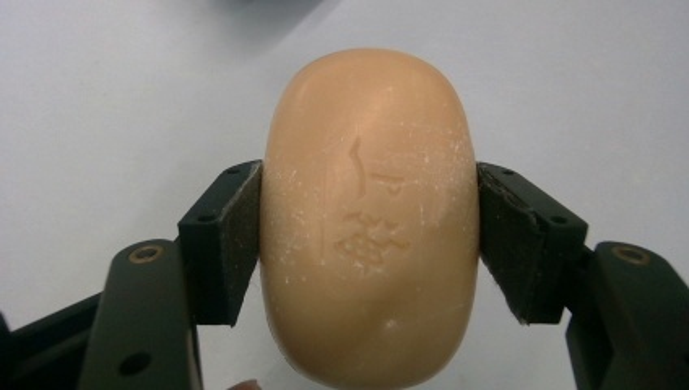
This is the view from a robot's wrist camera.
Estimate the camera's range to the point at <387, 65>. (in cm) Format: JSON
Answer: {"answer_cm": 9.8}
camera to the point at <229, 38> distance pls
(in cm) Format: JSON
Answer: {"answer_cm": 21.3}
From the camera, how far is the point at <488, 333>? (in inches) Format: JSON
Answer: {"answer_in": 7.0}
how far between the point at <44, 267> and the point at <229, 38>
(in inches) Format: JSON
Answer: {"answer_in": 6.4}
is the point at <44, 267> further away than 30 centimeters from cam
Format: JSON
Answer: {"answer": false}
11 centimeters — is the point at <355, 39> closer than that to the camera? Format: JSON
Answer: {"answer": false}
